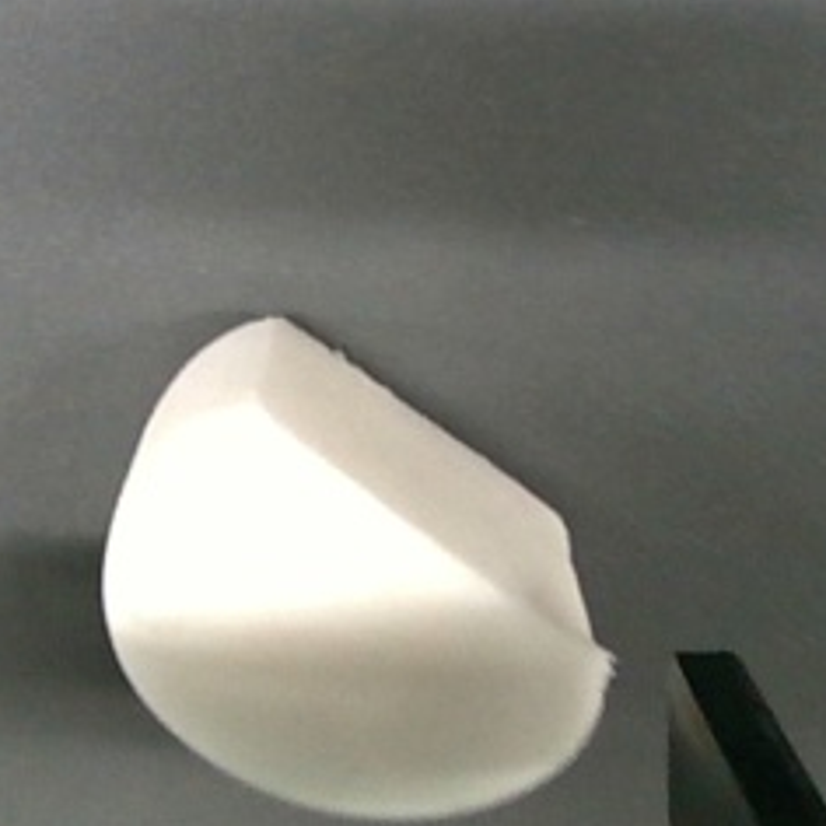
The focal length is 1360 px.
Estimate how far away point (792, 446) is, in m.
0.18
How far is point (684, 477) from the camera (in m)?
0.19
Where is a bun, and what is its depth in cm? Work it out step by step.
Position in the image: (344, 579)
Edge pixels: (133, 456), (565, 768)
Span in pixels = √((565 - 133)² + (768 - 456)²) = 533 px
True span ≈ 6.3 cm
Depth = focal length · true span / span in pixels = 1360 · 6.3 / 533 = 16.1 cm
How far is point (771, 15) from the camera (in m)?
0.17
